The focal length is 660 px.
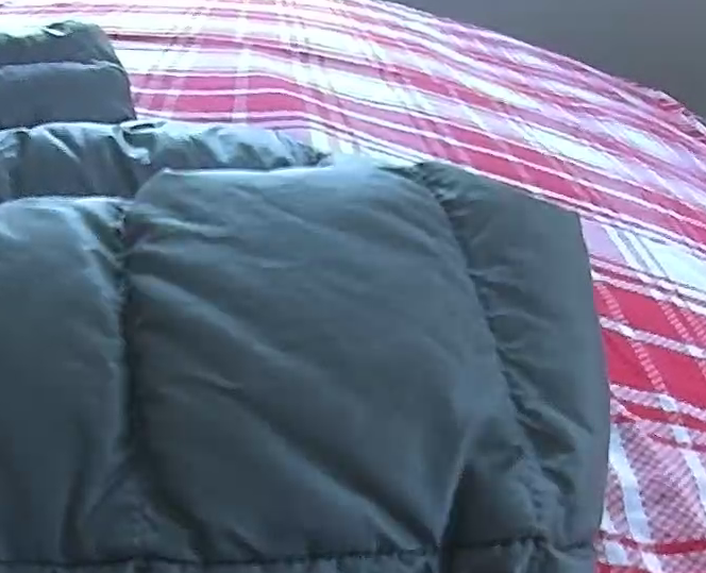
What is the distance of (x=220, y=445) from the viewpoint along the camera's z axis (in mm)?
98

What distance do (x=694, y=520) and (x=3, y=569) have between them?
183mm

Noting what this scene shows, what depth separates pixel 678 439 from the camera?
7.91 inches

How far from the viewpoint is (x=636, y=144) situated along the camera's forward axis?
60.0cm

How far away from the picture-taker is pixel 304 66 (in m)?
0.477

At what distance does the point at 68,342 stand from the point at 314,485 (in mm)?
48

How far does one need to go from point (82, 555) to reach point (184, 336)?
40 mm

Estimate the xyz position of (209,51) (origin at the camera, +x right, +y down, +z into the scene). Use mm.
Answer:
(-97, -183, 471)

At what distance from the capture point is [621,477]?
0.176 m

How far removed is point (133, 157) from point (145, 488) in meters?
0.140

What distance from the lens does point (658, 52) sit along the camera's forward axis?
1.881m

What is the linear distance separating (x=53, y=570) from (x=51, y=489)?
13mm

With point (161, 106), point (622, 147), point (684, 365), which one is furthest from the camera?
point (622, 147)

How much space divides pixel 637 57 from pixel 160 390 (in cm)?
218.7

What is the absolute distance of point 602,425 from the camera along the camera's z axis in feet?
0.407

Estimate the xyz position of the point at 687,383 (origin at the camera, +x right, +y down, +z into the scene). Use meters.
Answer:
(0.133, 0.028, 0.234)

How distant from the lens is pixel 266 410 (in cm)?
10.1

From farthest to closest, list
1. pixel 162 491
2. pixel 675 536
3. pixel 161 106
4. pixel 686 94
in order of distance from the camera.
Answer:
pixel 686 94 > pixel 161 106 > pixel 675 536 > pixel 162 491

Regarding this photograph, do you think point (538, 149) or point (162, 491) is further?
point (538, 149)

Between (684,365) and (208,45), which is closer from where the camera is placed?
(684,365)

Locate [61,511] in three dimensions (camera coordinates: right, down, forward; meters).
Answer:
(-0.045, 0.034, 0.090)

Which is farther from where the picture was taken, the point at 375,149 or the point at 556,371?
the point at 375,149

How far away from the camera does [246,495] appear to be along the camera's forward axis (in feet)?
0.310
